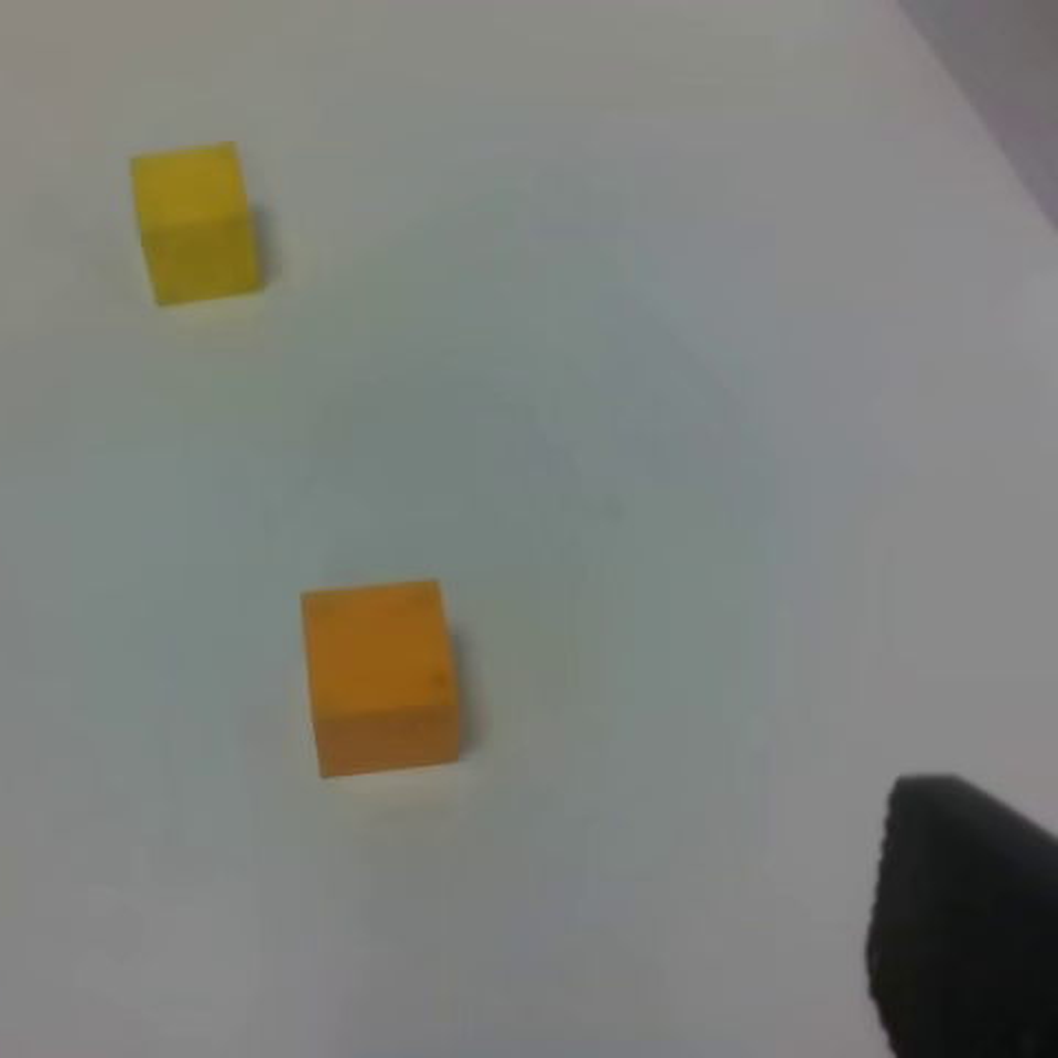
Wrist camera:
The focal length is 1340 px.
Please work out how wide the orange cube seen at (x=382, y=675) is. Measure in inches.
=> About 1.5 in.
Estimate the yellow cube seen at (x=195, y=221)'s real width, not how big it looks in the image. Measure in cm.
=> I'd say 3.9 cm.
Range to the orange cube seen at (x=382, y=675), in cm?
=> Somewhere near 35.9 cm.
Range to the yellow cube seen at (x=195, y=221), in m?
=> Around 0.468 m.
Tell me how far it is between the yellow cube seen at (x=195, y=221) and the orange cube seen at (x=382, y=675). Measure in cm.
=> Straight line: 19.4 cm.
